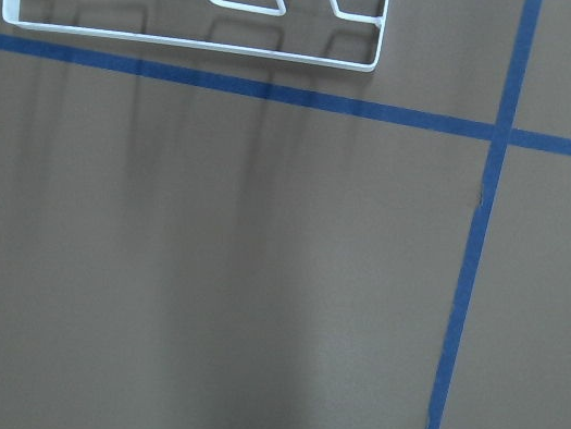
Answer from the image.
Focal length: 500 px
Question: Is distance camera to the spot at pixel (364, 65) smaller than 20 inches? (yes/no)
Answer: yes

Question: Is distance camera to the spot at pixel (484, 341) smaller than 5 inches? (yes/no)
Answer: no

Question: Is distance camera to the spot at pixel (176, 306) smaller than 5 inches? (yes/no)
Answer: no

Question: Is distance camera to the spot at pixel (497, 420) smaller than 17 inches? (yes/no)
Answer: yes

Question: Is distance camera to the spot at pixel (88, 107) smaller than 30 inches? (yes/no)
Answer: yes

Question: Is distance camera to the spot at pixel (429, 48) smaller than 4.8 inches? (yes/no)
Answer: no

